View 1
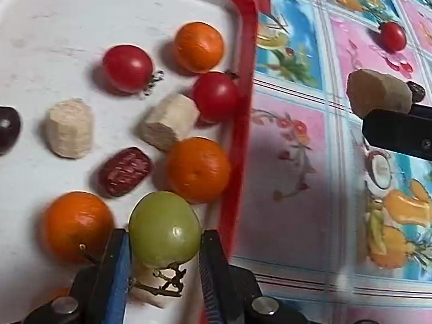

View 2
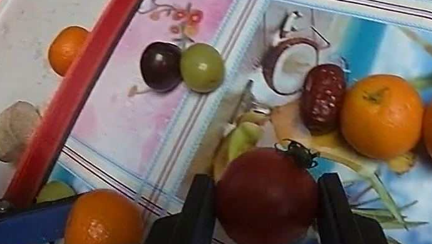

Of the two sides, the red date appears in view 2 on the right.
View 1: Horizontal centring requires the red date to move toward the right.
